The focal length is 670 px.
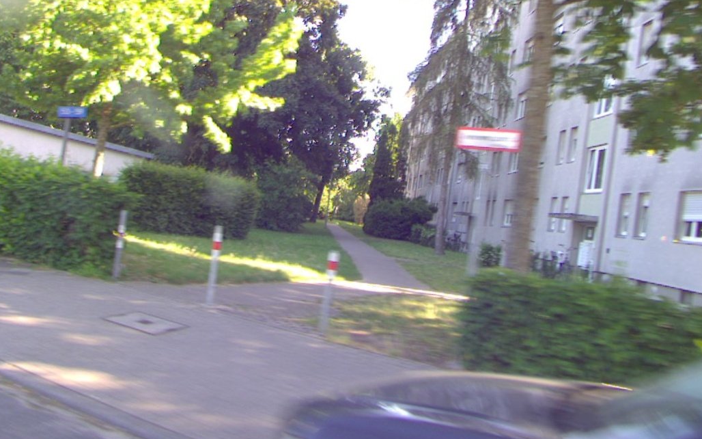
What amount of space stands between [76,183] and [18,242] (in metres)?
1.40

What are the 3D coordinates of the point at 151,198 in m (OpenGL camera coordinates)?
(-5.29, 0.53, -17.43)

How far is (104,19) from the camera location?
11704 mm

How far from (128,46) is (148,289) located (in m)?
4.83

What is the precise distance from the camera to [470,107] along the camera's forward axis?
98.0ft

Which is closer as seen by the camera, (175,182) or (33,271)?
(33,271)

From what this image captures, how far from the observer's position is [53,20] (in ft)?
43.4

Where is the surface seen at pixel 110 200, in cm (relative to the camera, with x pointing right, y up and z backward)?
(-338, 25, -924)

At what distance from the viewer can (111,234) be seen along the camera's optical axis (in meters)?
9.55

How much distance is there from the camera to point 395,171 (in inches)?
1960

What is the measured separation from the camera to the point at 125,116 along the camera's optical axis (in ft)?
46.5

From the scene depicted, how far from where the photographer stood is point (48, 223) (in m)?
9.39

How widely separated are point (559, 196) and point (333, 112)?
11.5m

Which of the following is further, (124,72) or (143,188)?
(143,188)

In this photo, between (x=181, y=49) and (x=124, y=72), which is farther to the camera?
(x=181, y=49)

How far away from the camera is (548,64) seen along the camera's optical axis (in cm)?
769

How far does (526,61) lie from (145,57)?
328 inches

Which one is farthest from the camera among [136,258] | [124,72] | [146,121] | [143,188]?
[143,188]

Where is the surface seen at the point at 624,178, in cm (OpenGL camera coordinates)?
(872, 128, -2230)

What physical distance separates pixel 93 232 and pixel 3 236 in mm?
1863

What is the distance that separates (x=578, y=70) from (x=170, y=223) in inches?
499

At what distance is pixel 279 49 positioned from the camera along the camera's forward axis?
45.7 feet

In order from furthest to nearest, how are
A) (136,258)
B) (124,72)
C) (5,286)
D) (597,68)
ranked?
(124,72)
(136,258)
(597,68)
(5,286)
